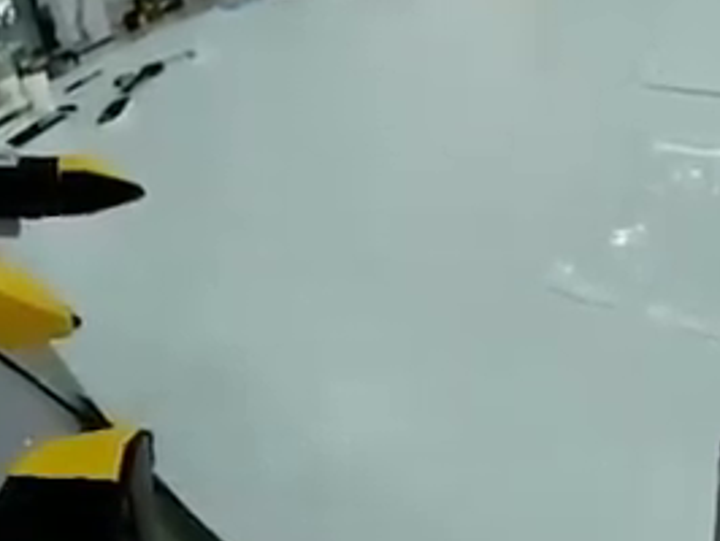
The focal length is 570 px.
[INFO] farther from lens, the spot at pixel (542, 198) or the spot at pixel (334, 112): the spot at pixel (334, 112)
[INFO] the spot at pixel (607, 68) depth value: 0.598 metres
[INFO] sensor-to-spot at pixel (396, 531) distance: 0.241 metres
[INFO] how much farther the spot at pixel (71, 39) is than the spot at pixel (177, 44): 4.137 metres
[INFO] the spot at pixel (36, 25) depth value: 5.351 metres
